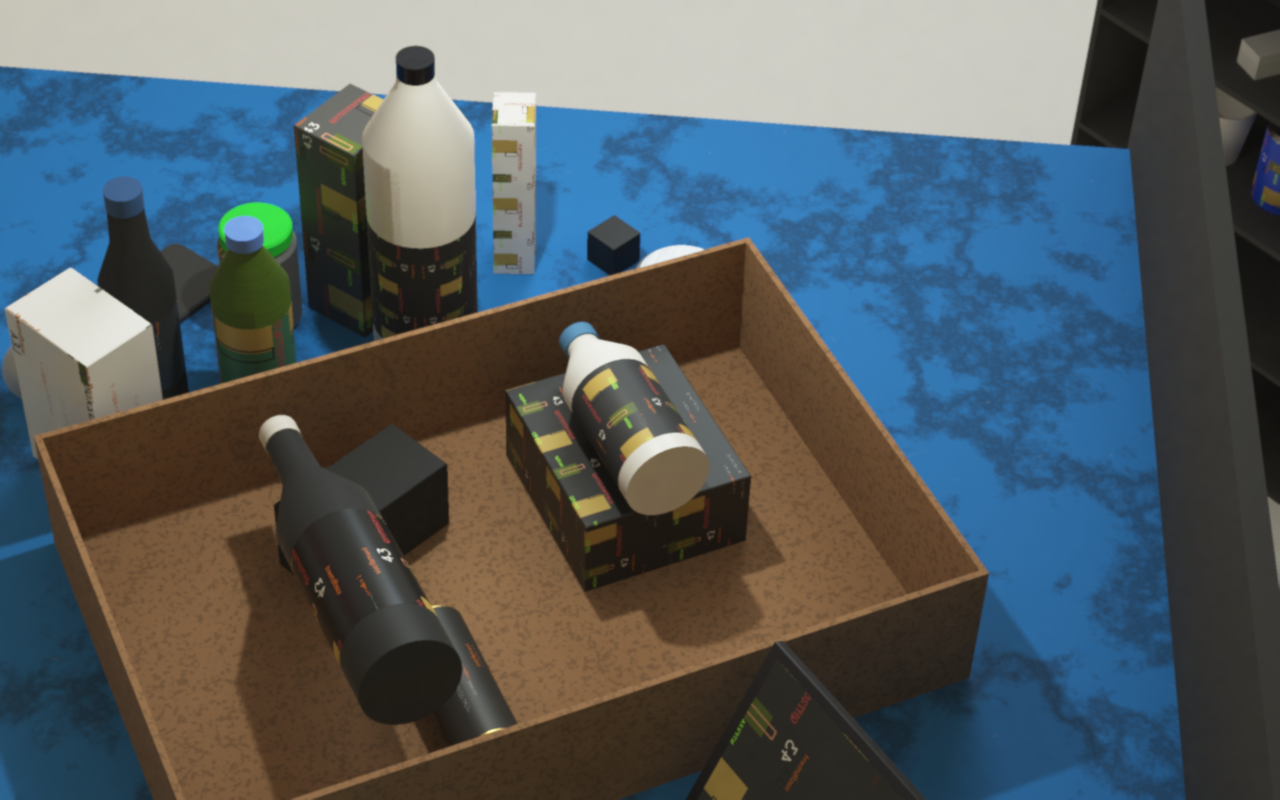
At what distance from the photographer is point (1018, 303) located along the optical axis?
2265 millimetres

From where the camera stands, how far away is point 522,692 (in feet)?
6.353

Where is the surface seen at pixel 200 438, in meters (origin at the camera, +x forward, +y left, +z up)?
(2.016, 0.343, -0.030)

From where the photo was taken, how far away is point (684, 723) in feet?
6.046

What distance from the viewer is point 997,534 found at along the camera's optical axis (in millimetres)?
2069

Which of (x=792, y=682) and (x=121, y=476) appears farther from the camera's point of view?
(x=121, y=476)

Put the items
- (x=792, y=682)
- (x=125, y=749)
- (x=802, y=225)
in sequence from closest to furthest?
(x=792, y=682)
(x=125, y=749)
(x=802, y=225)

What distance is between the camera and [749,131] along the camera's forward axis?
242.4cm

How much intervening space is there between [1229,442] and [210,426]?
2.538 feet

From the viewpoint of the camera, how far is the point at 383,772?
1.735m

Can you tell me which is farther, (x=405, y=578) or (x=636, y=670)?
(x=636, y=670)

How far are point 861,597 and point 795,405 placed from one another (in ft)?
0.633

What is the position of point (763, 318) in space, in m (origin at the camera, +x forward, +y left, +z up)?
(2.140, -0.102, 0.067)

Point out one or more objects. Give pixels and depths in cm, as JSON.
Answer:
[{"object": "bottle", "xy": [631, 423], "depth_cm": 194.0}, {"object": "block", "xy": [613, 246], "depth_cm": 225.2}]

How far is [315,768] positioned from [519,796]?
16.4 centimetres

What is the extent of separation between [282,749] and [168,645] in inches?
5.34

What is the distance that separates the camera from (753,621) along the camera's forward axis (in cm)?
199.3

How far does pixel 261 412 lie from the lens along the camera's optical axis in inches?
79.73
